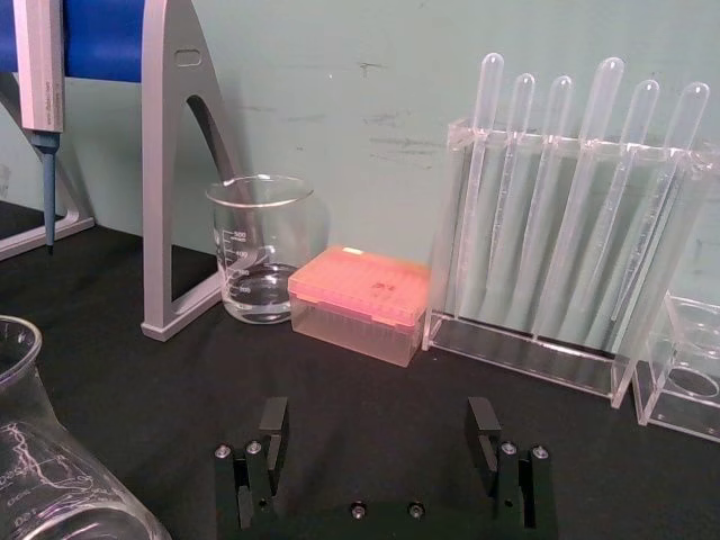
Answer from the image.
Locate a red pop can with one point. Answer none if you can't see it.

none

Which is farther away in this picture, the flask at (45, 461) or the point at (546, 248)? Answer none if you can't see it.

point at (546, 248)

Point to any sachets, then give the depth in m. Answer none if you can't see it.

none

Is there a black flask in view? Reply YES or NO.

NO

